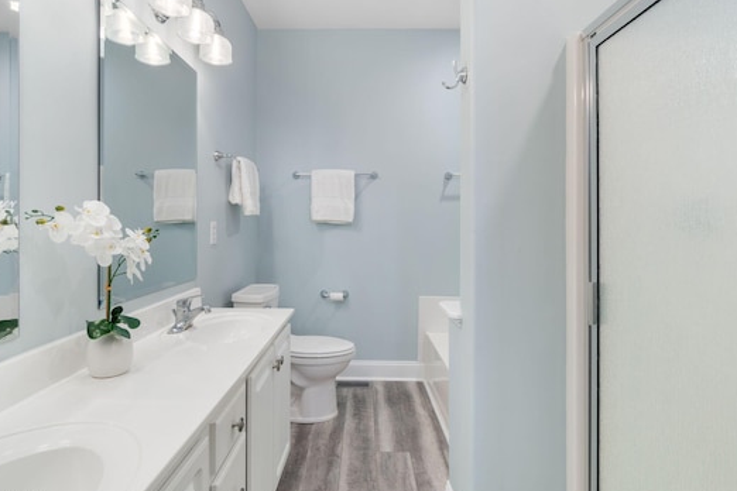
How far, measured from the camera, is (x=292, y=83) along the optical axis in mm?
2689

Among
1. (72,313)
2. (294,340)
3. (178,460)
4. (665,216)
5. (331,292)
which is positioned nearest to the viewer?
(178,460)

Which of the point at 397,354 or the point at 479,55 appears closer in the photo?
the point at 479,55

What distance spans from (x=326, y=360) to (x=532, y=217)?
4.67 ft

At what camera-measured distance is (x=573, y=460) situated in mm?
1159

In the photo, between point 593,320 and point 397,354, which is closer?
point 593,320

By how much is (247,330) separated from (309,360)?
673mm

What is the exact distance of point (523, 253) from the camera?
3.84 feet

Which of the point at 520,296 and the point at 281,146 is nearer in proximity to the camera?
the point at 520,296

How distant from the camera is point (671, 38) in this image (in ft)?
2.56

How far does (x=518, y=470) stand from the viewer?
120 centimetres

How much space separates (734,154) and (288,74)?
105 inches

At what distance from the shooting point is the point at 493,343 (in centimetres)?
118

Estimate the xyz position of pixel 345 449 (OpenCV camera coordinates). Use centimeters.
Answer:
(-12, 108, 196)

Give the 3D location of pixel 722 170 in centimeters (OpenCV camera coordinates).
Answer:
(67, -15, 68)

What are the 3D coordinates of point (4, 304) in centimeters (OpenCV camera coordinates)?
(-83, 13, 81)

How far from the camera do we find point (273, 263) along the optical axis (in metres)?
2.74

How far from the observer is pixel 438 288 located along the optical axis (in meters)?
2.79

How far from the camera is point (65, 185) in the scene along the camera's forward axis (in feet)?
3.17

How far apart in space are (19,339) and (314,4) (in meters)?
2.48

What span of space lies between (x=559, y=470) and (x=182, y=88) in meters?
2.10

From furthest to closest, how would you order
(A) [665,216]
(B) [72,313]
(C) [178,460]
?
(B) [72,313] > (A) [665,216] > (C) [178,460]

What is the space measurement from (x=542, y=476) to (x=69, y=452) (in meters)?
1.29
